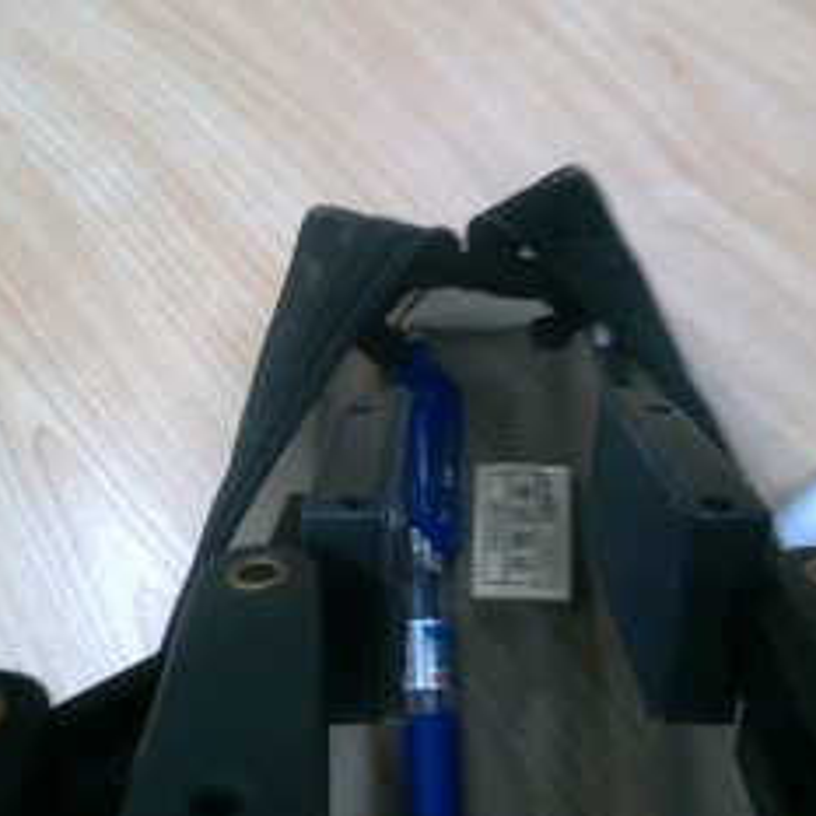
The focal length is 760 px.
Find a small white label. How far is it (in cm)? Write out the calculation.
Position in the image: (523, 534)
Edge pixels: (521, 464), (521, 600)
Size in pixels = 600 - 464 = 136 px
True size: about 3.3 cm
Depth = focal length * true size / size in pixels = 760 * 3.3 / 136 = 18.4 cm
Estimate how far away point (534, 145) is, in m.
0.23
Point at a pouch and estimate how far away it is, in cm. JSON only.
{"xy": [299, 330], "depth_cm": 14.1}
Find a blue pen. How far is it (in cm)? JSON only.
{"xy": [436, 457], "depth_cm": 19.7}
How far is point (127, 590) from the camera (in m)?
0.20
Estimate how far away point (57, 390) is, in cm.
22.2
